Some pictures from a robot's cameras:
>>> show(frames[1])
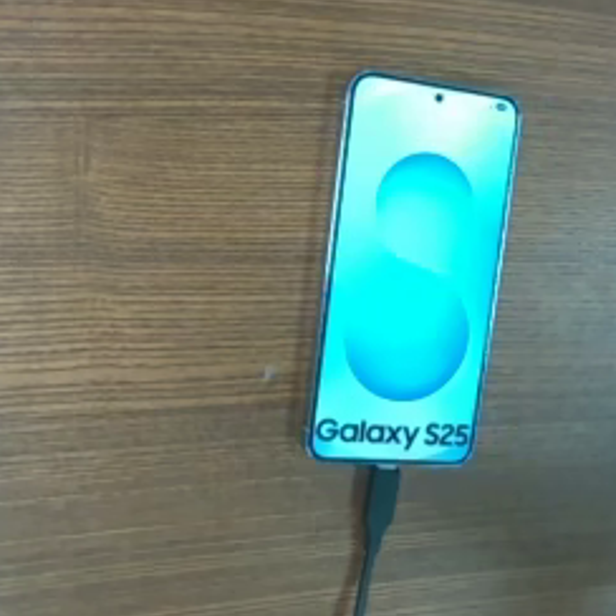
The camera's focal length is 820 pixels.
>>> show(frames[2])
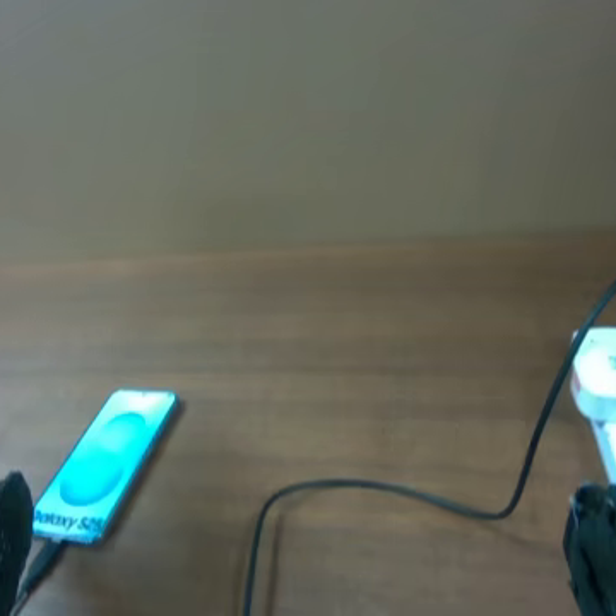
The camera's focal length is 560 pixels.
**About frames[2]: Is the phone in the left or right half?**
Left.

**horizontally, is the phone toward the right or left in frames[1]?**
Right.

